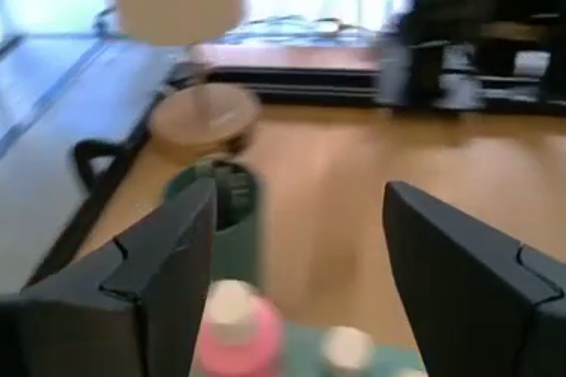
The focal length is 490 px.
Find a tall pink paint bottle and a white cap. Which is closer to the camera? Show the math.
Tall pink paint bottle: at (240, 331), depth ≈ 25.6 cm
White cap: at (347, 344), depth ≈ 29.9 cm
Comparison: 25.6 < 29.9
Closer: tall pink paint bottle
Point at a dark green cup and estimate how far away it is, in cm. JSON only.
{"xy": [237, 239], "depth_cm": 36.5}
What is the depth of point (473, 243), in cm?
7.4
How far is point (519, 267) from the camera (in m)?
0.066
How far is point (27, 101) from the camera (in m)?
2.488
